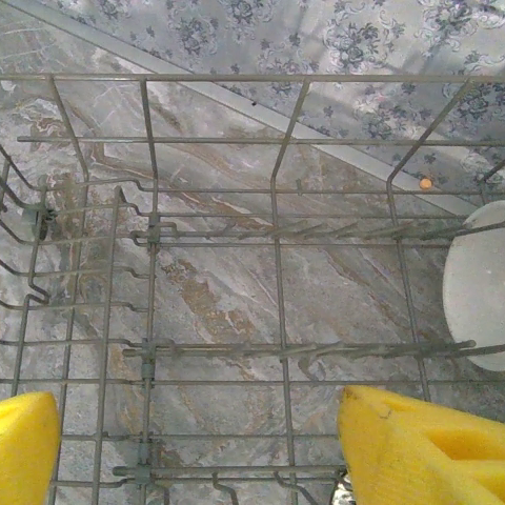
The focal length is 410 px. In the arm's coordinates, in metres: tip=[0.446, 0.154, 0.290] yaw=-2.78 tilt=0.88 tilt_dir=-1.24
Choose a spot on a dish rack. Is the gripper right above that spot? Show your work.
Dish rack: at (150, 226)
Going straight down, the gripper lands at: (189, 433)
Offset right in the image ≈ -0.032 m
Offset up in the image ≈ 0.169 m
Image right, in the arm's axes = (cos(yaw), sin(yaw)) = (cos(-2.78), sin(-2.78)) = (-0.935, -0.354)
Image up, in the arm's axes = (-sin(yaw), cos(yaw)) = (0.354, -0.935)
Move = offset right × image right + offset up × image up = -0.032 × (-0.935, -0.354) + 0.169 × (0.354, -0.935) = (0.090, -0.147) m
New position = tip + move = (0.446, 0.154) + (0.090, -0.147) = (0.536, 0.007) m
Length of the move = √(0.090² + (-0.147)²) = 0.172 m
Lined up (within 0.02 m)? 0.172 ≥ 0.02, so no
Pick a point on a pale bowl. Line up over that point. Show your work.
Pale bowl: at (486, 278)
Going straight down, the gripper lands at: (189, 433)
Offset right in the image ≈ 0.229 m
Offset up in the image ≈ 0.103 m
Image right, in the arm's axes = (cos(yaw), sin(yaw)) = (cos(-2.78), sin(-2.78)) = (-0.935, -0.354)
Image up, in the arm's axes = (-sin(yaw), cos(yaw)) = (0.354, -0.935)
Move = offset right × image right + offset up × image up = 0.229 × (-0.935, -0.354) + 0.103 × (0.354, -0.935) = (-0.178, -0.177) m
New position = tip + move = (0.446, 0.154) + (-0.178, -0.177) = (0.268, -0.023) m
Length of the move = √((-0.178)² + (-0.177)²) = 0.251 m
Lined up to begin with (within 0.02 m)? 0.251 ≥ 0.02, so no
